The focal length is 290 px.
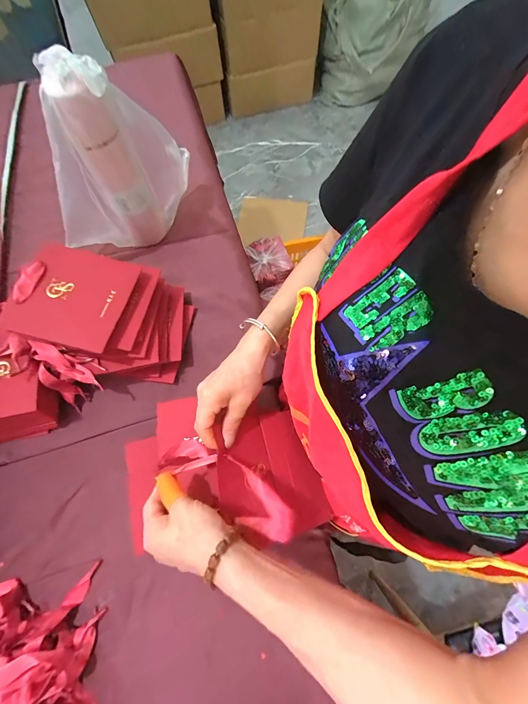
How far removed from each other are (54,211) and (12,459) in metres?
0.493

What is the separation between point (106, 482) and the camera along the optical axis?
420 mm

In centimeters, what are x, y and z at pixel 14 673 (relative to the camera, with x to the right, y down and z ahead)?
(-27.0, 34.8, 31.1)

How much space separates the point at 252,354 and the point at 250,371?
0.82 inches

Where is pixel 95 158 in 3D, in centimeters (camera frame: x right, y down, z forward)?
(-23.5, -26.9, 40.0)

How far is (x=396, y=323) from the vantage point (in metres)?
0.177

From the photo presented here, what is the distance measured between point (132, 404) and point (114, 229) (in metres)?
0.312

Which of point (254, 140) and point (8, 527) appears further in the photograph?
point (254, 140)

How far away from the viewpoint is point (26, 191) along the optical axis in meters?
0.617

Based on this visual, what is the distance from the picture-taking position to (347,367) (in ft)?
0.629

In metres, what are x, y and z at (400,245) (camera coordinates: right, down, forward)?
(0.083, -0.065, 0.175)

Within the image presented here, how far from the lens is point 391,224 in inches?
6.65

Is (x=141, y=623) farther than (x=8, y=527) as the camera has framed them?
No

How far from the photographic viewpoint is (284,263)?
1029mm

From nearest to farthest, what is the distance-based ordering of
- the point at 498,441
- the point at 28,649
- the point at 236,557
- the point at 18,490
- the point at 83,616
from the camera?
the point at 498,441 < the point at 236,557 < the point at 28,649 < the point at 83,616 < the point at 18,490

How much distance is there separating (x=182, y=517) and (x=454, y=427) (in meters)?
0.231

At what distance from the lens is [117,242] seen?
0.540 metres

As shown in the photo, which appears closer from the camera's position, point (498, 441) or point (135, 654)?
point (498, 441)

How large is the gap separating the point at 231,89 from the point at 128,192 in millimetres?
2142

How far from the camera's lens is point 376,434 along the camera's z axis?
17.5 cm

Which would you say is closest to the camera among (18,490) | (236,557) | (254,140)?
(236,557)

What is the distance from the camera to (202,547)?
0.240 meters

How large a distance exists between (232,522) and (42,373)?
1.079 feet
